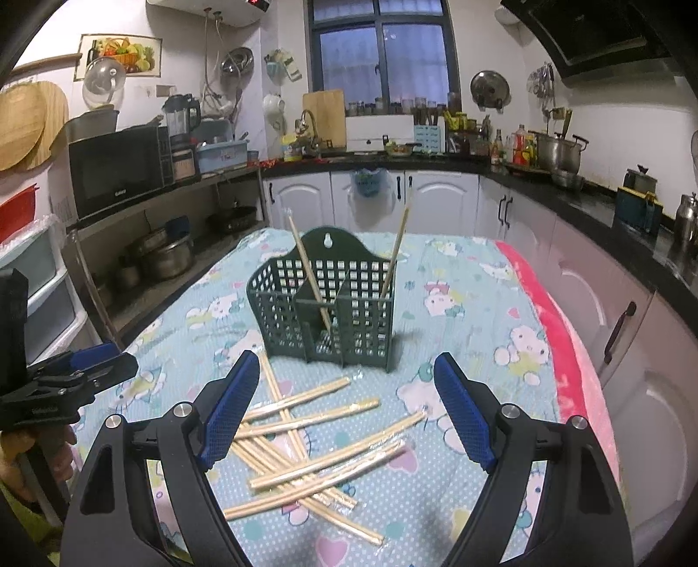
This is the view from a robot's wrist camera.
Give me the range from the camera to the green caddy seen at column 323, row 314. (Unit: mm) Depth: 311 mm.
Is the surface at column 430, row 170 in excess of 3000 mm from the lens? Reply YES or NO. NO
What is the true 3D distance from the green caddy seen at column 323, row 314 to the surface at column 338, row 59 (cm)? Best guess: 222.6 cm.
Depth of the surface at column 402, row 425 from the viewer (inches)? 9.8 in from the camera.
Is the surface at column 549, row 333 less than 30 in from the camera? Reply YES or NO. YES
